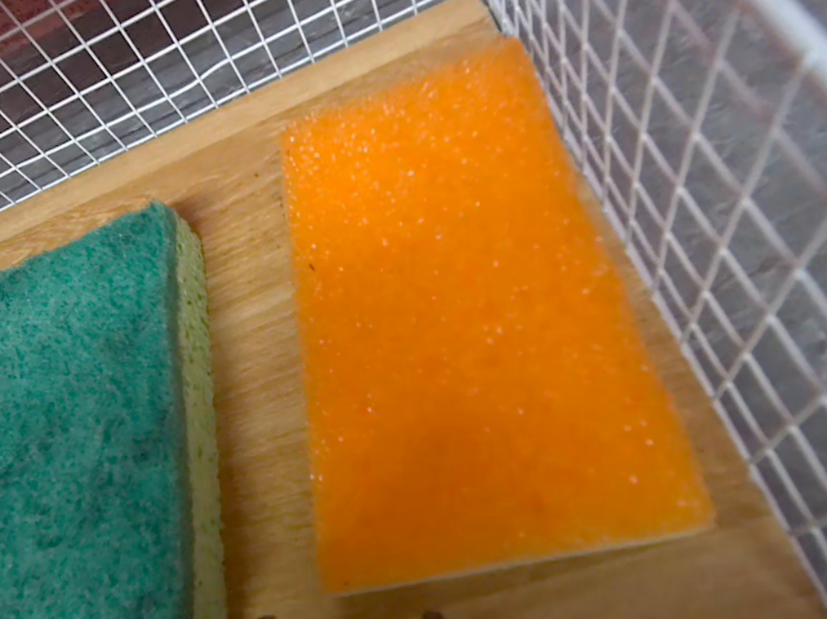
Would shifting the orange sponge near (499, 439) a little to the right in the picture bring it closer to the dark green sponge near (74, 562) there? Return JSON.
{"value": "no"}
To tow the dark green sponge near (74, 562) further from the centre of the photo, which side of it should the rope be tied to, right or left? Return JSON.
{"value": "left"}
